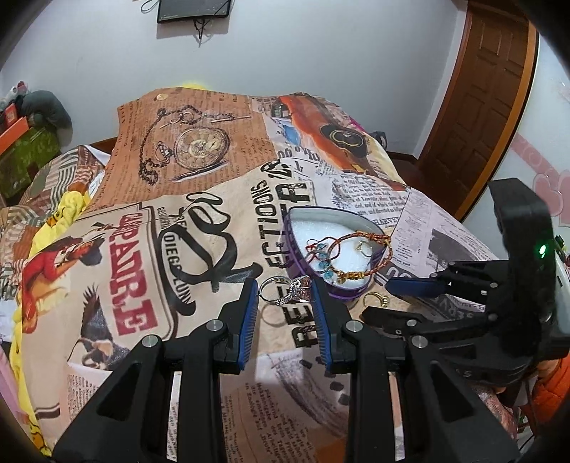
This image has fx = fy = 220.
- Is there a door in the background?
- Yes, there is a brown door in the background.
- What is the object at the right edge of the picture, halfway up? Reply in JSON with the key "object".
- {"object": "black robotic gripper"}
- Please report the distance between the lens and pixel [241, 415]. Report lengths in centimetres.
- 9.6 centimeters
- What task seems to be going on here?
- Robot grippers handling jewelry
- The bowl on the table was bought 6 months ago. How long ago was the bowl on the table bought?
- 6 months ago
